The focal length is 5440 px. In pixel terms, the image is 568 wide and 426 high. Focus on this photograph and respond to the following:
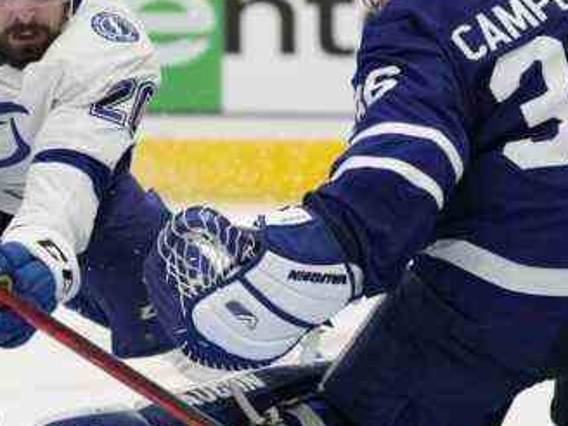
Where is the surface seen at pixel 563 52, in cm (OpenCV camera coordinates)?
(31, -18, 611)

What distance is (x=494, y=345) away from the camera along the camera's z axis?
6.27 metres

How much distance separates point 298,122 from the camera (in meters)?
13.7

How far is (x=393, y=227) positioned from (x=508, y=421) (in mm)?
2441

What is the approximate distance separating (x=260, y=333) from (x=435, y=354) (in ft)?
1.54

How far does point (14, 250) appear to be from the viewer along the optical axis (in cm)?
629

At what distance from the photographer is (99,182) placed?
265 inches

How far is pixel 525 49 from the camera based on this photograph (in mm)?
6076

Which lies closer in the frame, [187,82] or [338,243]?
[338,243]

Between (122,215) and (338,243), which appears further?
(122,215)

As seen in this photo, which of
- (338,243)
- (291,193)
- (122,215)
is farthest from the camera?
(291,193)

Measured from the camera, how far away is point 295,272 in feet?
19.2

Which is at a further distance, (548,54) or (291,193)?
(291,193)

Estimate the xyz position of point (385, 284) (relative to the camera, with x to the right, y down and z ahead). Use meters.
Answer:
(0.11, 0.08, 6.06)

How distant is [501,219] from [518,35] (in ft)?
0.75

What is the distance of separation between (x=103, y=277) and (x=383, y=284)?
131 cm

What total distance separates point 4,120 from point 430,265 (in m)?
0.81

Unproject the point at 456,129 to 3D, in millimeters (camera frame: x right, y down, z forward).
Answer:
(188, -92, 5943)

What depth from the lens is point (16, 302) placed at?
618 centimetres

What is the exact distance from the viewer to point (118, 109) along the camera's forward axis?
6801 mm

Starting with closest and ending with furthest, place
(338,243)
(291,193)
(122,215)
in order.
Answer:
(338,243), (122,215), (291,193)

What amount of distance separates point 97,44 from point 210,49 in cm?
699

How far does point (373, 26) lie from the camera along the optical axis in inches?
242
